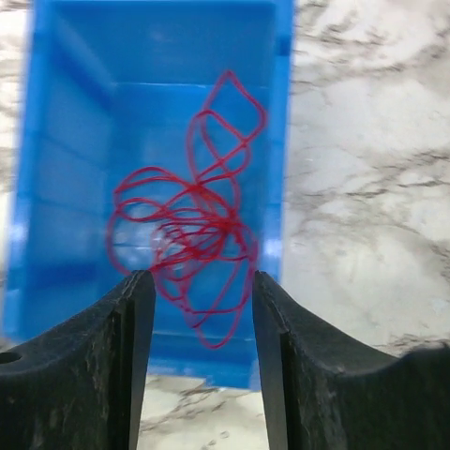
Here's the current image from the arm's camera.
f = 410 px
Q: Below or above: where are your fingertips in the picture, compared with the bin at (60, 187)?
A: below
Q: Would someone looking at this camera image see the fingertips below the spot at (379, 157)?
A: yes
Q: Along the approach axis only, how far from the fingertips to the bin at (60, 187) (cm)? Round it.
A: 11
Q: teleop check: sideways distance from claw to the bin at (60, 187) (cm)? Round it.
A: left by 9
